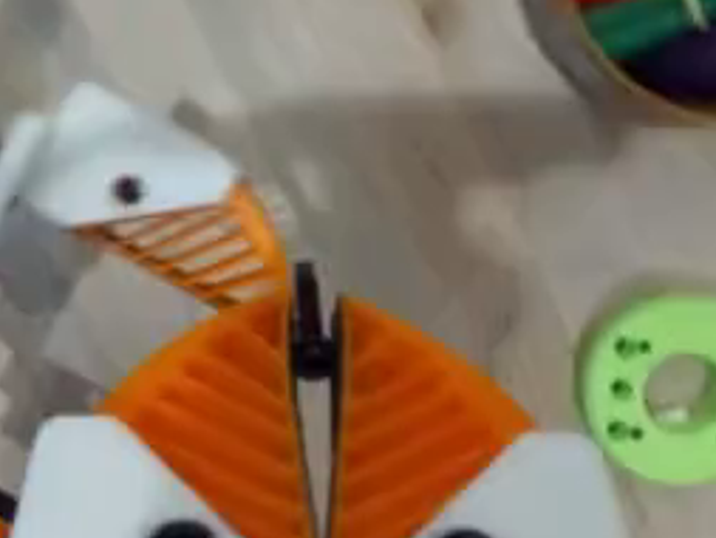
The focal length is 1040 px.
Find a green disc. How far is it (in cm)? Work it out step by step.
Pixel: (677, 378)
Opposite edges: (680, 293), (680, 485)
Span in the image = 485 − 293 = 192 px
Physical span ≈ 8.9 cm
Distance from the camera = focal length × physical span / span in the image = 1040 × 8.9 / 192 = 48.2 cm
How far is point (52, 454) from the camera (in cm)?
15.4
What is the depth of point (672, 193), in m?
0.473
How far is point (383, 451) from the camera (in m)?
0.164
